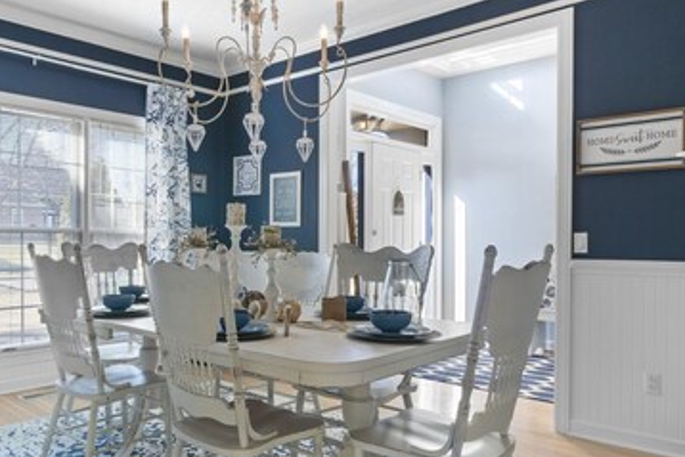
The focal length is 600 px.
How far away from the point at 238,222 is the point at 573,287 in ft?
7.00

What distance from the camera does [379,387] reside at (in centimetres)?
272

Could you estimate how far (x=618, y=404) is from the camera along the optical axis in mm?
3492

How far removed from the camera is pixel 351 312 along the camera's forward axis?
2747mm

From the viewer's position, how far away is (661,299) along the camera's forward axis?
3396 millimetres

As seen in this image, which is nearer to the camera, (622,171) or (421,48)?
(622,171)

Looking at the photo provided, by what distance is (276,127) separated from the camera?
5148mm

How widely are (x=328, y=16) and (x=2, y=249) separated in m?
2.90

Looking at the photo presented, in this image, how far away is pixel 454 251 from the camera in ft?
21.6

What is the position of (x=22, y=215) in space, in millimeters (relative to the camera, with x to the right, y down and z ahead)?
(-2348, -102, 4096)

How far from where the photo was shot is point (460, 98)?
6628 mm

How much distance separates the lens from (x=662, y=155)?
3.41 meters

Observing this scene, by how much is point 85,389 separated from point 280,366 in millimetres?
1120

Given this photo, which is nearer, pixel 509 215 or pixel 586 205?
pixel 586 205

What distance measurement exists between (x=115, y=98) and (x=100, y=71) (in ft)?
0.83

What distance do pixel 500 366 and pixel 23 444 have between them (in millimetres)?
2507

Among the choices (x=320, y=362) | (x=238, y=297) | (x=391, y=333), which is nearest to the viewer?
(x=320, y=362)

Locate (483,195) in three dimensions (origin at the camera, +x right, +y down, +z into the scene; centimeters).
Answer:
(140, -32, 644)

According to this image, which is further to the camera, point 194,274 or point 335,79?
point 335,79

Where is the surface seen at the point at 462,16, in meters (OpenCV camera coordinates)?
(0.75, -1.39, 4.14)

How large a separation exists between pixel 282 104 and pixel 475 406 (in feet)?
9.34

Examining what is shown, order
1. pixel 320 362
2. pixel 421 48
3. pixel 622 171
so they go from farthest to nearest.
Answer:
pixel 421 48, pixel 622 171, pixel 320 362

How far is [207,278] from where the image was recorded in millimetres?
1786
